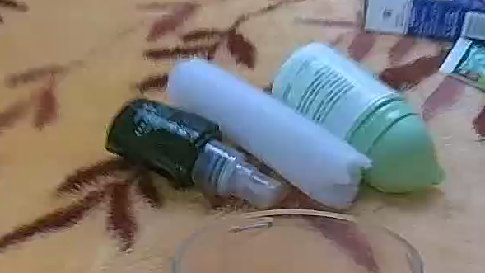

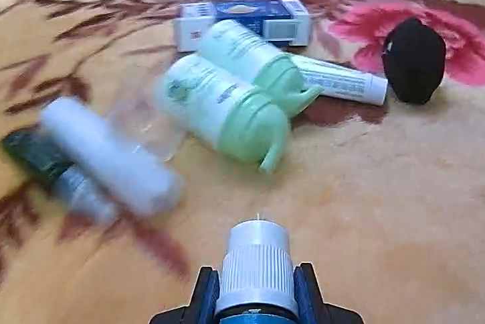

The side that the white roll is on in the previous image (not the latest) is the right.
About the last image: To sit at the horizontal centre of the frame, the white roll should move right.
